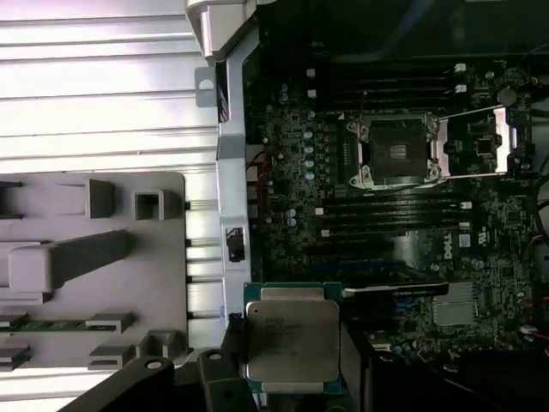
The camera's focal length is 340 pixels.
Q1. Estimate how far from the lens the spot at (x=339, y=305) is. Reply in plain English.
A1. Seen from the camera, the spot at (x=339, y=305) lies at a depth of 15.8 centimetres.

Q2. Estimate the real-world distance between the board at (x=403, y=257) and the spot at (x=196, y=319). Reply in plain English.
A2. The board at (x=403, y=257) and the spot at (x=196, y=319) sit about 23.0 centimetres from each other.

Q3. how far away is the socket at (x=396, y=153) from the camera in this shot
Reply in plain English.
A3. The distance from the camera to the socket at (x=396, y=153) is 34.5 centimetres.

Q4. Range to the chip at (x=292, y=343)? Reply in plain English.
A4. The distance from the camera to the chip at (x=292, y=343) comes out to 15.3 centimetres.

